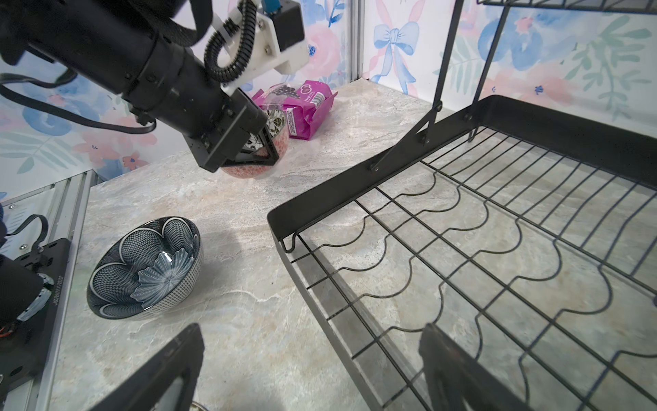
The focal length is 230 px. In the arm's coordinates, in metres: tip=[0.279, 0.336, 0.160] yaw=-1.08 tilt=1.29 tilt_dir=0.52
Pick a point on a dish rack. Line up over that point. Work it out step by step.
Dish rack: pixel (487, 233)
Going straight down, the gripper lands at: (332, 406)
Offset right in the image ≈ 0.190 m
Offset up in the image ≈ 0.144 m
Image right, in the arm's axes = (cos(yaw), sin(yaw)) = (cos(-1.08), sin(-1.08)) = (0.471, -0.882)
Image up, in the arm's axes = (-sin(yaw), cos(yaw)) = (0.882, 0.471)
Move = offset right × image right + offset up × image up = 0.190 × (0.471, -0.882) + 0.144 × (0.882, 0.471) = (0.216, -0.100) m
Target = tip + move = (0.279, 0.336) + (0.216, -0.100) = (0.495, 0.236) m
Length of the move = √(0.216² + (-0.100)²) = 0.238 m
Lined up before moving (within 0.02 m)? 0.238 ≥ 0.02, so no
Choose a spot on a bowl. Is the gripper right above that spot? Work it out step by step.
Bowl: pixel (144, 274)
Going straight down, the gripper lands at: (332, 406)
Offset right in the image ≈ -0.227 m
Offset up in the image ≈ 0.120 m
Image right, in the arm's axes = (cos(yaw), sin(yaw)) = (cos(-1.08), sin(-1.08)) = (0.471, -0.882)
Image up, in the arm's axes = (-sin(yaw), cos(yaw)) = (0.882, 0.471)
Move = offset right × image right + offset up × image up = -0.227 × (0.471, -0.882) + 0.120 × (0.882, 0.471) = (-0.001, 0.257) m
Target = tip + move = (0.279, 0.336) + (-0.001, 0.257) = (0.278, 0.593) m
Length of the move = √((-0.001)² + 0.257²) = 0.257 m
Lined up (within 0.02 m)? 0.257 ≥ 0.02, so no
